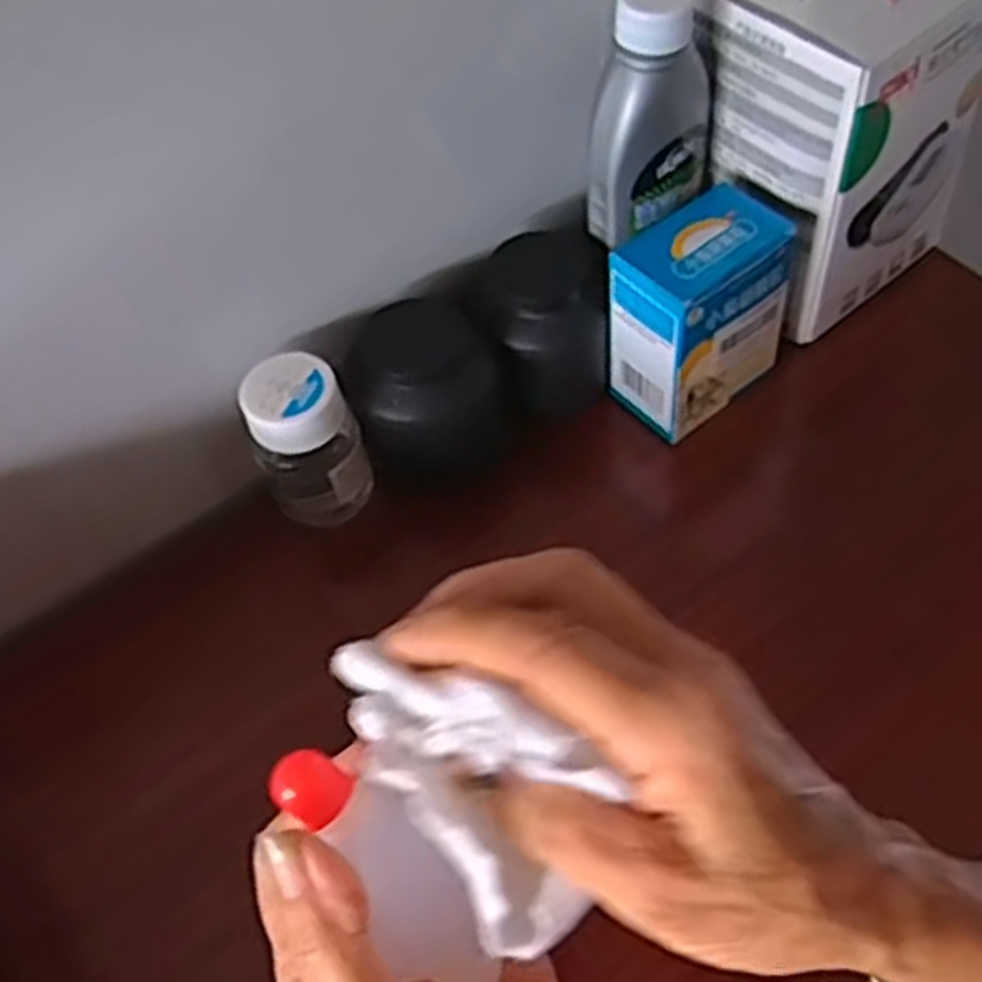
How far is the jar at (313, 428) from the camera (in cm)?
47.0
